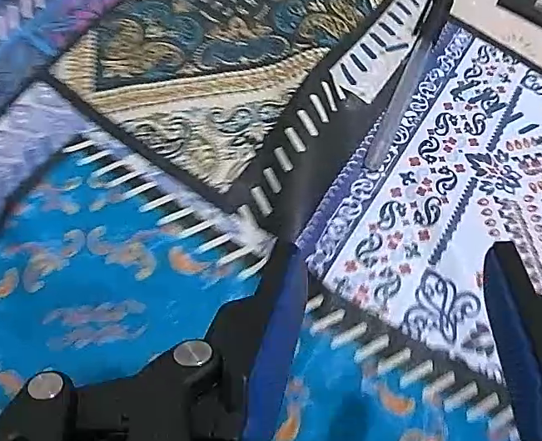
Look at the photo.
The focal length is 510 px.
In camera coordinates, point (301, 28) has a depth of 25.0 cm.
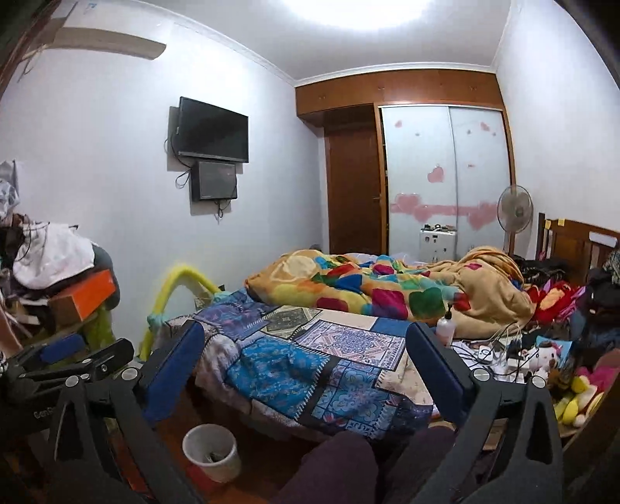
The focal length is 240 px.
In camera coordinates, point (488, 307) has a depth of 71.4 cm.
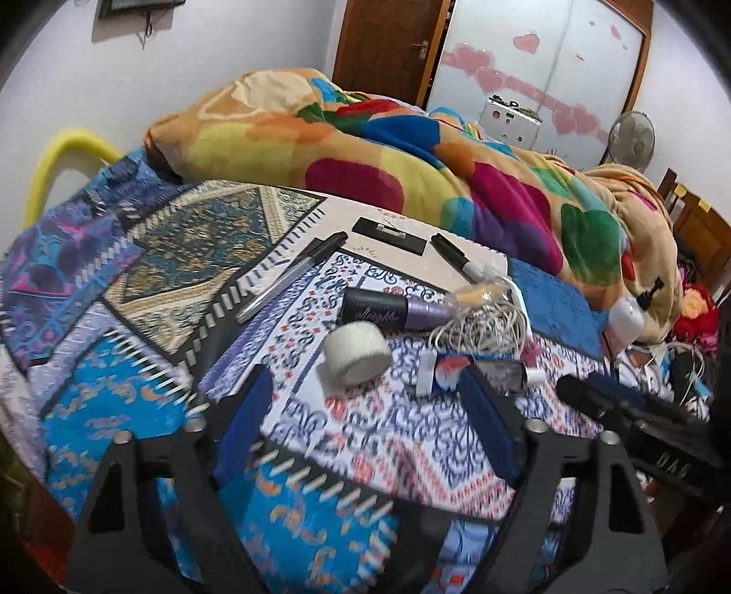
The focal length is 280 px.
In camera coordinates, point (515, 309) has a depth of 19.7 cm.
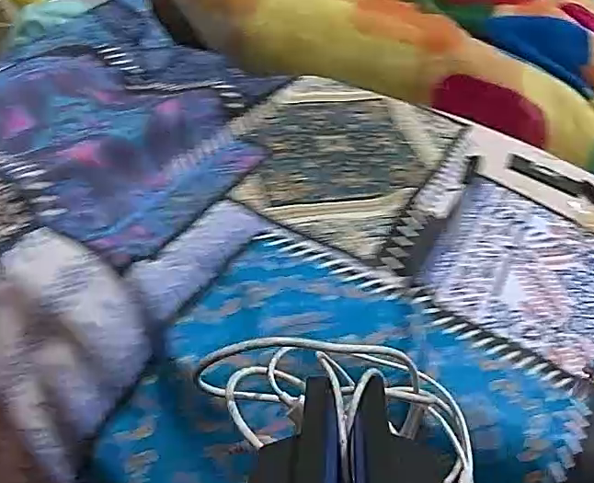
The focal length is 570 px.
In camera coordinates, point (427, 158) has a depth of 49.0 cm.
